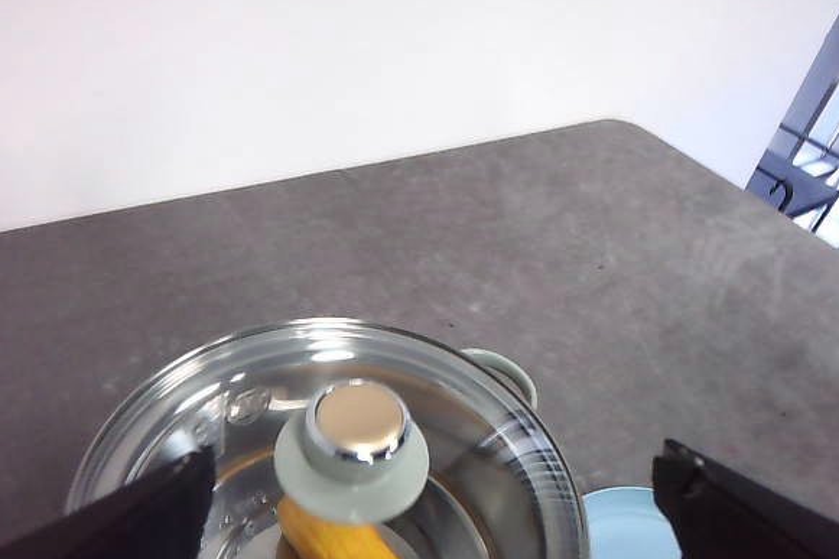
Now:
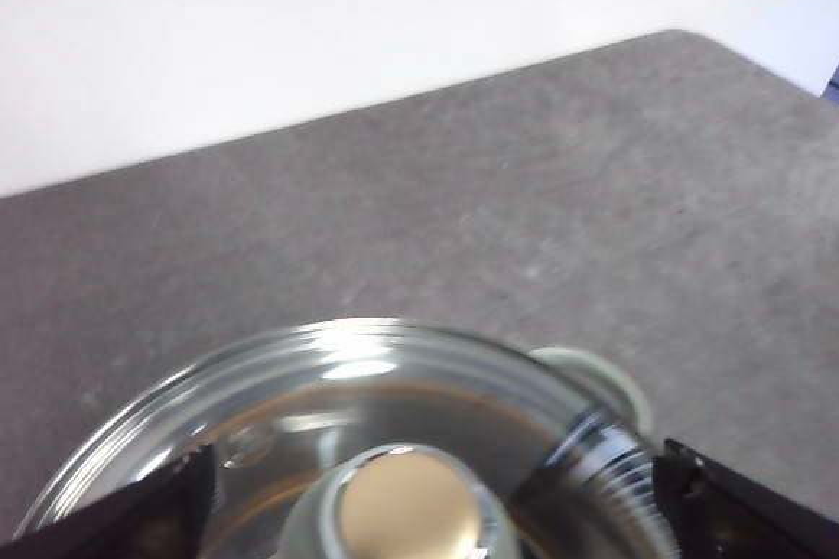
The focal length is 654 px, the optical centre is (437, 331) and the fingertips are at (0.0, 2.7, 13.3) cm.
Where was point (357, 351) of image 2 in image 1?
[330, 342]
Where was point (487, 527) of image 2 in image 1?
[407, 430]
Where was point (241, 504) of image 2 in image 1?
[237, 457]
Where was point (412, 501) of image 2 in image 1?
[363, 412]
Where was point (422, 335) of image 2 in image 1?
[380, 333]
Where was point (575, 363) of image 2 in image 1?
[492, 360]
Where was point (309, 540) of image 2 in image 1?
[299, 437]
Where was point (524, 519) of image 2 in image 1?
[450, 482]
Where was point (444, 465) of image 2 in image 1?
[383, 393]
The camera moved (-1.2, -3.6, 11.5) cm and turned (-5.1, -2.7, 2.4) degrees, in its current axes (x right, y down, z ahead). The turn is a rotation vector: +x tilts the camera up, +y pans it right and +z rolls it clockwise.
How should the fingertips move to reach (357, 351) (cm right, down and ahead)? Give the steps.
In image 1: (330, 342)
Lens distortion: small
With the camera's turn undone = (330, 342) rotated by (5.1, 2.7, -2.4) degrees = (361, 288)
Parallax in y = 288 − 351 = -63 px
Pixels from centre = 288 − 331 = -43 px
Depth = (focal length × move down − pixels from centre × move ahead) ÷ parallax = (654 × (-3.6) − (-43) × 11.5) ÷ (-63) = (-2354.4 − (-494.5)) ÷ (-63) = -1859.9 ÷ (-63) = 29.5 cm
Right of the camera = (x − centre x) × depth ÷ focal length = (357 − 437) × 29.5 ÷ 654 = -3.6 cm
Down from the camera = (y − centre y) × depth ÷ focal length = (351 − 331) × 29.5 ÷ 654 = 0.9 cm
Offset = (right, down, depth) − fingertips = (-3.6, 0.9, 29.5) − (0.0, 2.7, 13.3) = (-3.6, -1.8, 16.2) cm
Between the fingers? no
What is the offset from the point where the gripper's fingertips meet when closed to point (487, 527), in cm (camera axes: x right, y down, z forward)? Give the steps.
In image 1: (407, 430)
Lens distortion: small
With the camera's turn undone = (407, 430) rotated by (5.1, 2.7, -2.4) degrees = (441, 372)
Parallax in y = 372 − 527 = -155 px
Pixels from centre = 372 − 331 = 41 px
Depth = (focal length × move down − pixels from centre × move ahead) ÷ parallax = (654 × (-3.6) − 41 × 11.5) ÷ (-155) = (-2354.4 − 471.5) ÷ (-155) = -2825.9 ÷ (-155) = 18.2 cm
Right of the camera = (x − centre x) × depth ÷ focal length = (487 − 437) × 18.2 ÷ 654 = 1.4 cm
Down from the camera = (y − centre y) × depth ÷ focal length = (527 − 331) × 18.2 ÷ 654 = 5.5 cm
Offset = (right, down, depth) − fingertips = (1.4, 5.5, 18.2) − (0.0, 2.7, 13.3) = (1.4, 2.8, 4.9) cm
Between the fingers? no
